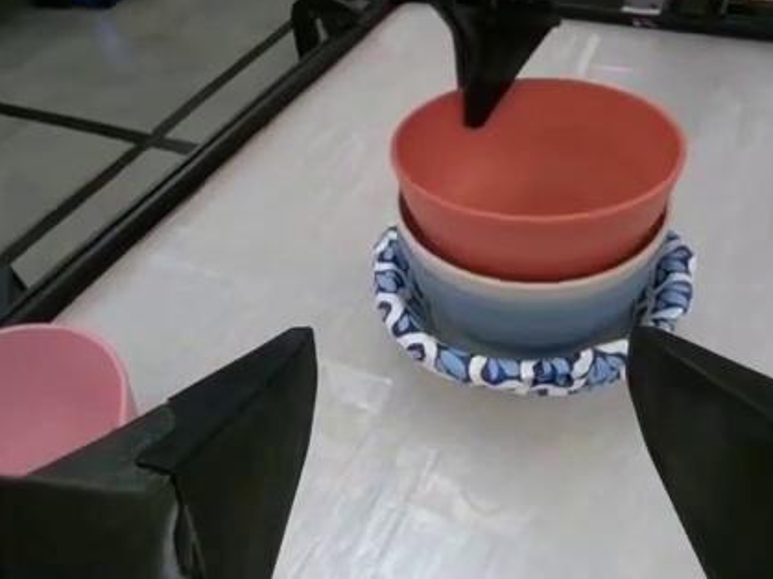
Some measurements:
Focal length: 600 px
Which edge of the photo, right or left, is the red bowl @ [535, 190] nearer to? Answer in JSON.
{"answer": "right"}

Suppose the pink bowl @ [8, 401] gets bumped rightward in the photo. Does that move it toward the centre? Answer in JSON.
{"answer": "yes"}

